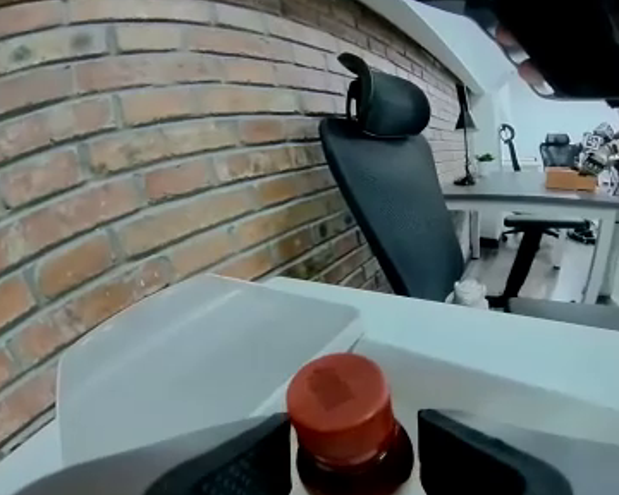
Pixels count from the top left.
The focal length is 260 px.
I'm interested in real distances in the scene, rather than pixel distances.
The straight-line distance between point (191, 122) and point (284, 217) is 23.6 cm.
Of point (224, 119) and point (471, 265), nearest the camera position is point (224, 119).
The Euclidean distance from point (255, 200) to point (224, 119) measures 14.8 cm.
